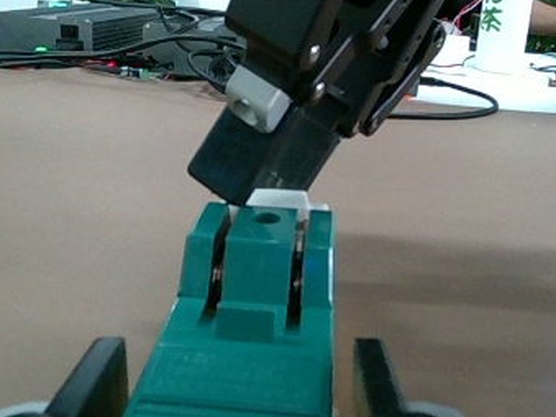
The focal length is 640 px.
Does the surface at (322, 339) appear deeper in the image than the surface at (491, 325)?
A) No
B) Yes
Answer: A
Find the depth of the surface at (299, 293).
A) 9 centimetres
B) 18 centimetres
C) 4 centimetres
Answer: B
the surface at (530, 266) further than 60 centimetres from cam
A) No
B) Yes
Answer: A
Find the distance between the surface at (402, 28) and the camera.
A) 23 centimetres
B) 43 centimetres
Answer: A
